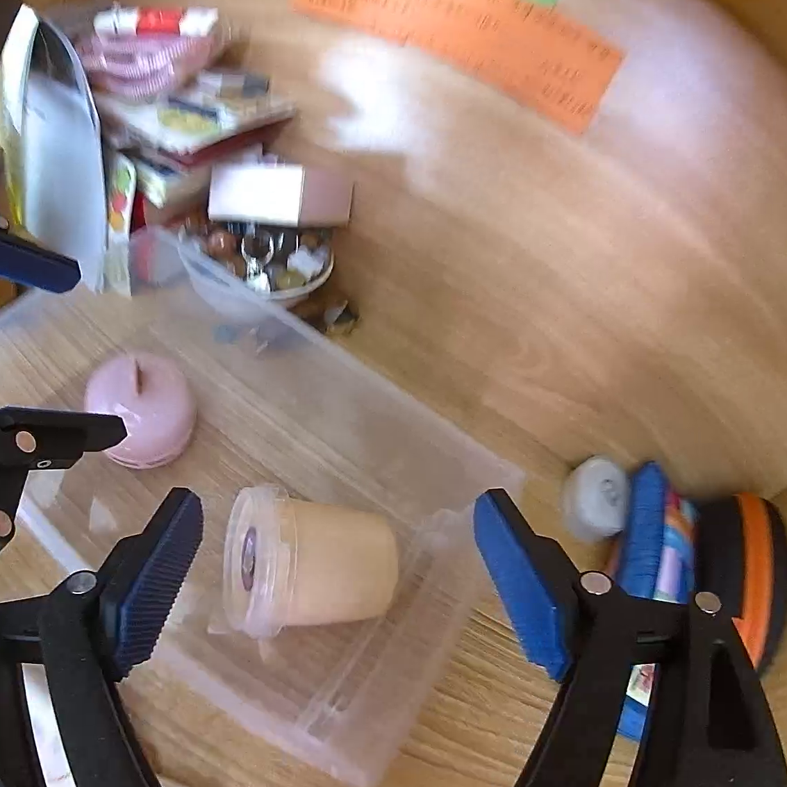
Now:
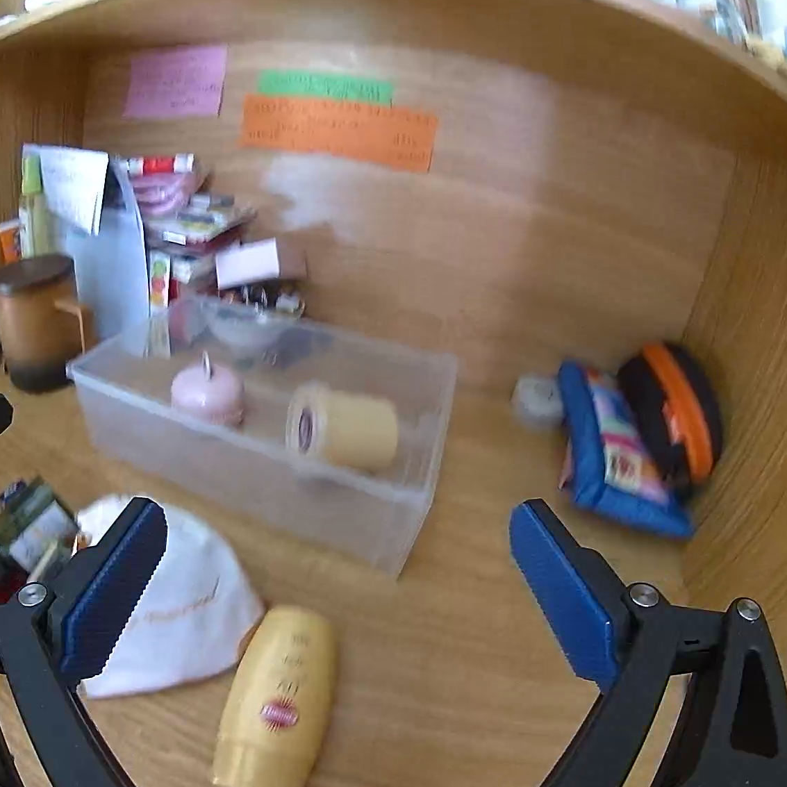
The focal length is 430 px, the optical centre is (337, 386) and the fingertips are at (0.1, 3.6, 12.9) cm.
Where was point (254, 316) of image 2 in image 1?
[240, 284]
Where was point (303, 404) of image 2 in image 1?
[250, 523]
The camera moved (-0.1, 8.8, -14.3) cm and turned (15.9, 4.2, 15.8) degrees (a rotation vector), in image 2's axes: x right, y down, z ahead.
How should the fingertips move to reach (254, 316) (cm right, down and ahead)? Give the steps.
Match in image 1: (240, 284)
Lens distortion: small
Without the rotation = (240, 284) rotated by (-15.9, -4.2, -15.8) degrees = (201, 437)
Disparity in y = 437 - 316 = 121 px
Pixels from centre = 437 - 386 = 51 px
Depth = (focal length * move down - pixels from centre * move ahead) / disparity = (430 * 8.8 - 51 * (-14.3)) / 121 = (3784 - (-729.3)) / 121 = 4513.3 / 121 = 37.3 cm
Right of the camera ~ -7.3 cm
Down from the camera ~ -6.2 cm
Offset = (right, down, depth) - fingertips = (-7.3, -6.2, 37.3) - (0.1, 3.6, 12.9) = (-7.4, -9.8, 24.4) cm
Between the fingers? no
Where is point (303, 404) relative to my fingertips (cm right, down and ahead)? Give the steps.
Match in image 1: (250, 523)
Lens distortion: small
Without the rotation = (250, 523) rotated by (-15.9, -4.2, -15.8) degrees = (267, 702)
Disparity in y = 702 - 404 = 298 px
Pixels from centre = 702 - 386 = 316 px
Depth = (focal length * move down - pixels from centre * move ahead) / disparity = (430 * 8.8 - 316 * (-14.3)) / 298 = (3784 - (-4518.8)) / 298 = 8302.8 / 298 = 27.9 cm
Right of the camera = (x - centre x) * depth / focal length = (303 - 337) * 27.9 / 430 = -2.2 cm
Down from the camera = (y - centre y) * depth / focal length = (404 - 386) * 27.9 / 430 = 1.2 cm
Offset = (right, down, depth) - fingertips = (-2.2, 1.2, 27.9) - (0.1, 3.6, 12.9) = (-2.3, -2.4, 15.0) cm
Between the fingers? no
